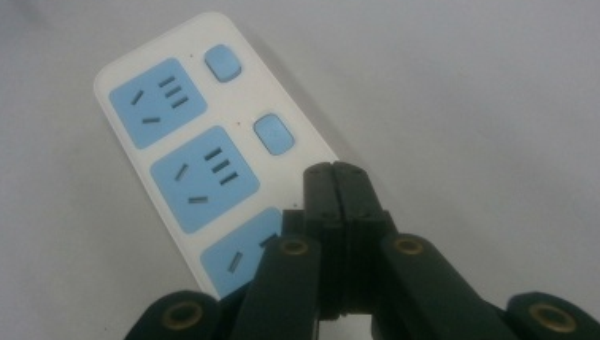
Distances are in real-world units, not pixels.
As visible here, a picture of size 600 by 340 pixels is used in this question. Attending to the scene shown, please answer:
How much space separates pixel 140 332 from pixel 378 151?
0.136 m

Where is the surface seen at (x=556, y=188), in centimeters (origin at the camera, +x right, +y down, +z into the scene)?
(12.0, 0.9, 16.0)

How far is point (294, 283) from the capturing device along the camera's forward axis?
2.41 inches

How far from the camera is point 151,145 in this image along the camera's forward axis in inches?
5.58

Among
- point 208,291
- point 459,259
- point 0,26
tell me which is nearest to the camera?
point 208,291

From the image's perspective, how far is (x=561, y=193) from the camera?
160mm

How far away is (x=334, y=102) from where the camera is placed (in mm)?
178

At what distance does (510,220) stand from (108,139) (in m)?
0.199

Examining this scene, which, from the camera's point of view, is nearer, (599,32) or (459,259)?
(459,259)

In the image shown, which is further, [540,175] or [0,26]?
[0,26]

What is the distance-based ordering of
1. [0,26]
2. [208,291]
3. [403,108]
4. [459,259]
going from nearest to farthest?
[208,291] → [459,259] → [403,108] → [0,26]

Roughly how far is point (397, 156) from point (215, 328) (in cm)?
13.3

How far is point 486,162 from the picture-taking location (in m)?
0.165

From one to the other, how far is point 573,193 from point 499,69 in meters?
0.071

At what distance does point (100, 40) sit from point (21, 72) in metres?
0.046

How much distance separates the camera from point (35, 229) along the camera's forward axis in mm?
162

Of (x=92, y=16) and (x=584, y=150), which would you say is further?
(x=92, y=16)

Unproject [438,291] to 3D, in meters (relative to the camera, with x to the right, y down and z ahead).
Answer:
(0.024, 0.021, 0.058)

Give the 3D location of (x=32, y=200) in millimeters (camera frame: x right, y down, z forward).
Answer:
(-130, 15, 167)

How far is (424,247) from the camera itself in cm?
7.2

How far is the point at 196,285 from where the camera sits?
0.499 ft

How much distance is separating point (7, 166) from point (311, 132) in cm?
15.6

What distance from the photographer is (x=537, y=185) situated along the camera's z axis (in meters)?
0.161
